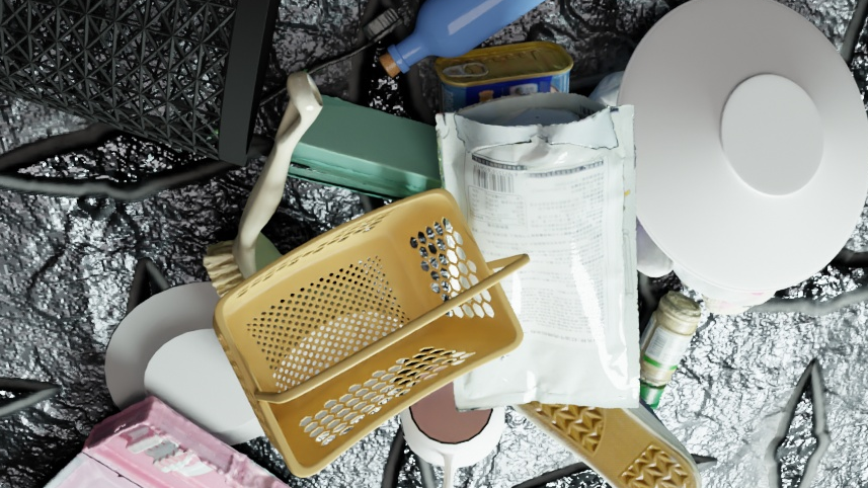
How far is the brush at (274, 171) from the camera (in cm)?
63.9
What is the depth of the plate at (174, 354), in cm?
78.2
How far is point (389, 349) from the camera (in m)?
0.546
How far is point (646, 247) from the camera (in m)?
0.690
